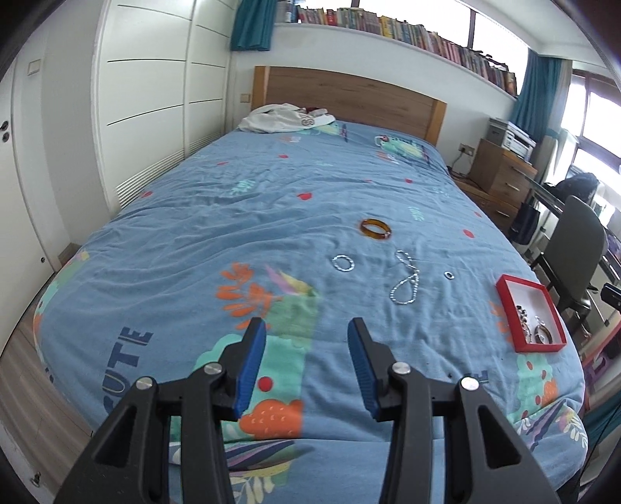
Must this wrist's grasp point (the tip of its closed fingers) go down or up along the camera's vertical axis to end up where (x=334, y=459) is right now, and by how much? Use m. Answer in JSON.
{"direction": "down", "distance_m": 0.187}

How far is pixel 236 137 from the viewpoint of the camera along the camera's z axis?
45.60 inches

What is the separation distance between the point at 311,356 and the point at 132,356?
0.263m

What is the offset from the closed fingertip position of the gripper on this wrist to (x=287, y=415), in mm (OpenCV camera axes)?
(-24, 148, 109)

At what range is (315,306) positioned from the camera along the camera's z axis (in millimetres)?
374

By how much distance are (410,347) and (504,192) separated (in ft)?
6.498

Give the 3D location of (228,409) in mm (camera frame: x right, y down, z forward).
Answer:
(-25, 48, 63)

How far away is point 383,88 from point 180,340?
78.44 inches

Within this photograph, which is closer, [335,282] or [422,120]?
[335,282]

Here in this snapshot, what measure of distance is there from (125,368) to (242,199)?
0.476m

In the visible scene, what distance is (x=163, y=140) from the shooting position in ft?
3.372

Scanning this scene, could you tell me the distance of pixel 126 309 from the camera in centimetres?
31.0

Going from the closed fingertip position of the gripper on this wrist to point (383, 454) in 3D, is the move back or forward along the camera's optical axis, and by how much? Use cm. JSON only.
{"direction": "forward", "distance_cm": 7.5}

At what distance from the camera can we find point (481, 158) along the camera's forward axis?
1.553 meters

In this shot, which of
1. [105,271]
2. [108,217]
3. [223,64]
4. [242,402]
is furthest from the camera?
[223,64]

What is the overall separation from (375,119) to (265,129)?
2.987ft

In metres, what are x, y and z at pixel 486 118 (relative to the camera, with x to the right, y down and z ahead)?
(1.608, -1.283, 1.388)

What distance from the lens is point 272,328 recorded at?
0.336 metres

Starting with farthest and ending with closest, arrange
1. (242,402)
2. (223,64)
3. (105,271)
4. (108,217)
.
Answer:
(223,64), (108,217), (105,271), (242,402)

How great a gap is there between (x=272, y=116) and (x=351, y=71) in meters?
0.777

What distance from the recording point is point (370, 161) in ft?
3.434

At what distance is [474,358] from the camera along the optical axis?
0.313 meters

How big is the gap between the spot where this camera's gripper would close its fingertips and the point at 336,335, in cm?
22.7

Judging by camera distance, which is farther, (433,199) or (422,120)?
(422,120)

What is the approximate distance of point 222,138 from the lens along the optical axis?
1139mm

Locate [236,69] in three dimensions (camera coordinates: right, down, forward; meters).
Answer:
(-0.600, -1.609, 1.459)

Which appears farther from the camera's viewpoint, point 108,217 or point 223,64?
point 223,64
